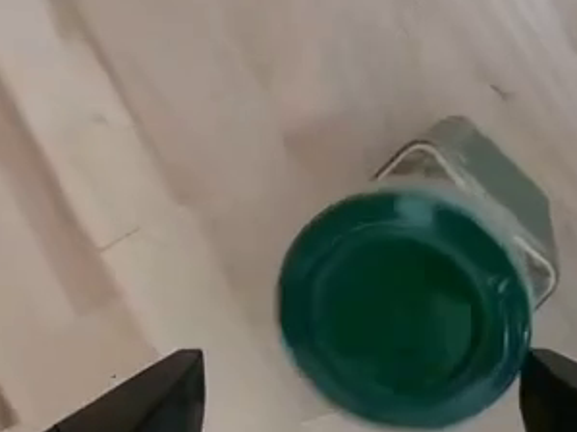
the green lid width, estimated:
4 cm
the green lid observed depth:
10 cm
